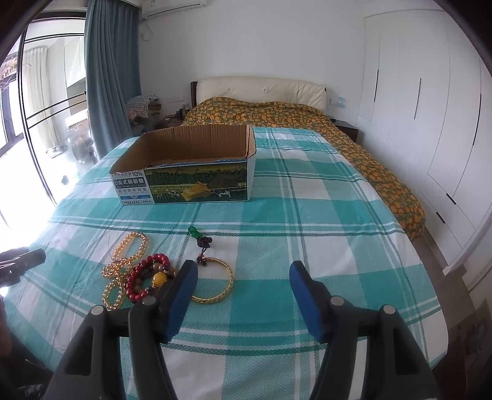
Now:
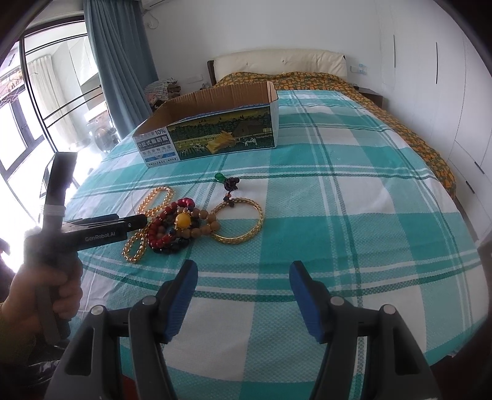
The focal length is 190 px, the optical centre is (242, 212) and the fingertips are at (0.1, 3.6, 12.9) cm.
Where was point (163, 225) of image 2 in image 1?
[140, 277]
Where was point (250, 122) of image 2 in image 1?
[226, 175]
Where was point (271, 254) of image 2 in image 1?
[240, 315]
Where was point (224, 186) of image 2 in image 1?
[197, 242]
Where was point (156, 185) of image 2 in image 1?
[130, 228]
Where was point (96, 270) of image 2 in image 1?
[76, 310]
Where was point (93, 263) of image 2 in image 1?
[73, 303]
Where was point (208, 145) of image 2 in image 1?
[183, 193]
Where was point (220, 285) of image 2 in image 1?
[195, 340]
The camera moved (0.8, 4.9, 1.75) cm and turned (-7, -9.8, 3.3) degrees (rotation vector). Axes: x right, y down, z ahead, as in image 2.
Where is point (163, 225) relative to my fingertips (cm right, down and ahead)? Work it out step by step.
Same point in image 1: (140, 277)
Lens distortion: too large to triangulate
Estimated depth ≈ 22.8 cm
Right of the camera ≈ -10.1 cm
Down from the camera ≈ 1.6 cm
From the fingertips = (right, down, depth) - fingertips = (-10.1, 1.6, 22.8) - (0.1, 3.6, 12.9) = (-10.2, -2.0, 9.9) cm
Would closing now pinch that exact spot? no
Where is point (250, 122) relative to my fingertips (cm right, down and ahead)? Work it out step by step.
Same point in image 1: (226, 175)
Lens distortion: too large to triangulate
Estimated depth ≈ 28.5 cm
Right of the camera ≈ 1.2 cm
Down from the camera ≈ -14.9 cm
From the fingertips = (right, down, depth) - fingertips = (1.2, -14.9, 28.5) - (0.1, 3.6, 12.9) = (1.1, -18.5, 15.6) cm
Would closing now pinch that exact spot? no
